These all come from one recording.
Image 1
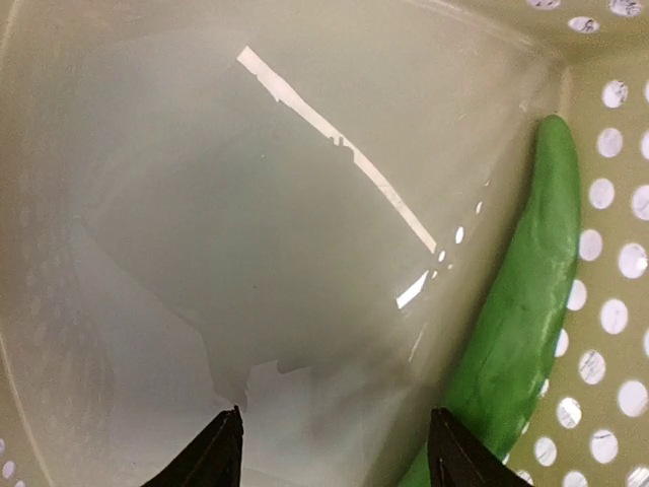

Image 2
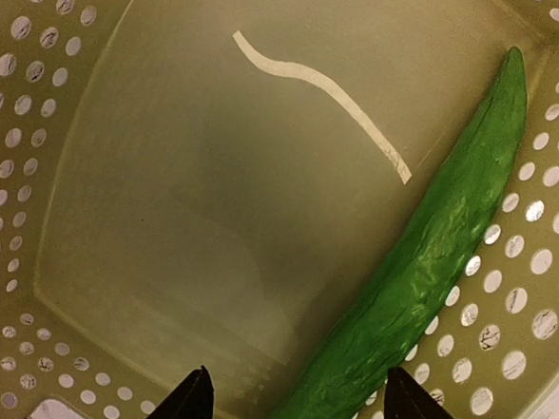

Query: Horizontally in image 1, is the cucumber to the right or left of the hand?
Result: right
